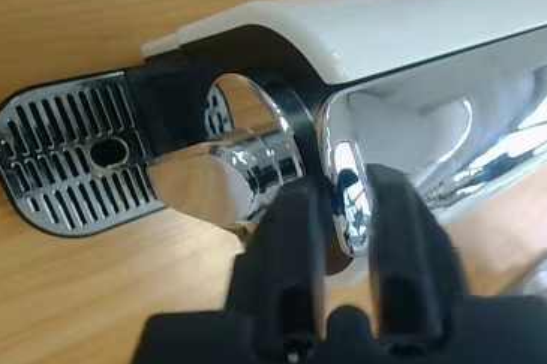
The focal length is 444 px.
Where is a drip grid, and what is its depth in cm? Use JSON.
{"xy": [63, 147], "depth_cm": 23.8}
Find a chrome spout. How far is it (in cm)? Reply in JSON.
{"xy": [228, 153], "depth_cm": 13.6}
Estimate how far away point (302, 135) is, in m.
0.137
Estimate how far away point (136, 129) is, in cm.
25.8
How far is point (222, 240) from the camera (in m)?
0.336
